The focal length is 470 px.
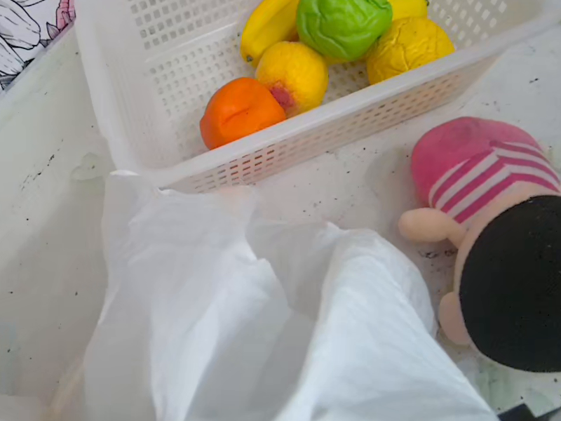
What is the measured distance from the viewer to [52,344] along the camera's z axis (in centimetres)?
38.6

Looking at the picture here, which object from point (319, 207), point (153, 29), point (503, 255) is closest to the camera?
point (503, 255)

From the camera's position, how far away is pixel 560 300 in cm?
31.1

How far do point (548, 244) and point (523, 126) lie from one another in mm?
177

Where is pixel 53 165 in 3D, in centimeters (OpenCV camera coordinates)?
(-24.6, -4.5, 47.1)

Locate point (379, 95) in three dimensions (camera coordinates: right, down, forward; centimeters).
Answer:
(6.6, -7.7, 35.2)

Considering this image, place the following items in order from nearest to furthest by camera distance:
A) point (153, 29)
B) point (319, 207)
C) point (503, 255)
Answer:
point (503, 255)
point (319, 207)
point (153, 29)

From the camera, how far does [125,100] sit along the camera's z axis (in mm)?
415

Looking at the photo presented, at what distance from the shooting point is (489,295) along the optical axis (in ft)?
1.10

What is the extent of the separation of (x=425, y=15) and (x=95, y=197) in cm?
36.2

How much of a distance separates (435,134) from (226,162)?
0.17m

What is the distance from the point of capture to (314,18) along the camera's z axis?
40.2 centimetres

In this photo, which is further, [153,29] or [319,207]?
[153,29]

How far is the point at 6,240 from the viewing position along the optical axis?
433 mm

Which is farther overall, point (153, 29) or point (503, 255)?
point (153, 29)

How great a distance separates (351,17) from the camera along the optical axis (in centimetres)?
39.4

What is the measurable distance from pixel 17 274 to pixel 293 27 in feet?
1.15

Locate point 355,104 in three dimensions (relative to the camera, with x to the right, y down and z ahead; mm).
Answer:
(49, -71, 350)

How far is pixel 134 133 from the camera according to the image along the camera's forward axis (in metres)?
0.39

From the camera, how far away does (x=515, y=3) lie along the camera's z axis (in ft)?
1.36

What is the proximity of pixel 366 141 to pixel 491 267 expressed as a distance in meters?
0.17

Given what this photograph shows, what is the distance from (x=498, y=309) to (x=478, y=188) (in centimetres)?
8.0
